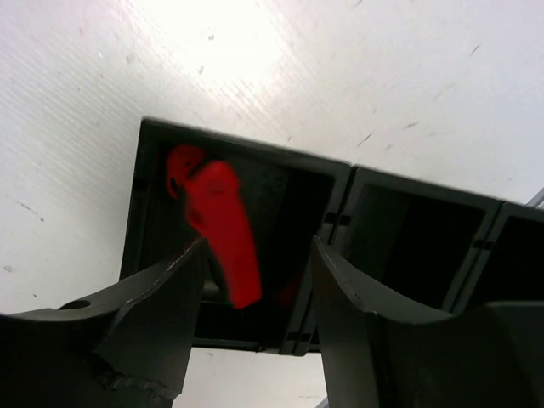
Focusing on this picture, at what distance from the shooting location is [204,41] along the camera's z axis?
226mm

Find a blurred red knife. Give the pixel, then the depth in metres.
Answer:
(219, 223), 0.200 metres

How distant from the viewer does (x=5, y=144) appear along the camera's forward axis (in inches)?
8.65

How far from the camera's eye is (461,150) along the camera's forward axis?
30.2 centimetres

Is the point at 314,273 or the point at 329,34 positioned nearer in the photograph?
the point at 314,273

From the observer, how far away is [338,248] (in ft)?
0.698

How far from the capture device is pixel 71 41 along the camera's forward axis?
0.686 ft

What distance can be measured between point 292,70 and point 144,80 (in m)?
0.106

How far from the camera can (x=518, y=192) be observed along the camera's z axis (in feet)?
1.098

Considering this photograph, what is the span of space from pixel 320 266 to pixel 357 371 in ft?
0.180

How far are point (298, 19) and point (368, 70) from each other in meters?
0.066

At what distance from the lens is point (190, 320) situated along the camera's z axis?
4.90 inches

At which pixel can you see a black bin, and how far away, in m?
[242, 152], 0.181 m

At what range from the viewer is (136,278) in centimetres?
9.6

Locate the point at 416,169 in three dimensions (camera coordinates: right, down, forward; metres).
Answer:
(0.130, -0.036, 0.298)

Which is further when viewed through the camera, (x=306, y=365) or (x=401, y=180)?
(x=306, y=365)

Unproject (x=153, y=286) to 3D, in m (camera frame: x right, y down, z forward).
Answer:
(-0.032, 0.021, 0.089)

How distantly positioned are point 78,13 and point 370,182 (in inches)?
8.23

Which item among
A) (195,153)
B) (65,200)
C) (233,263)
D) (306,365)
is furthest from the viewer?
(306,365)
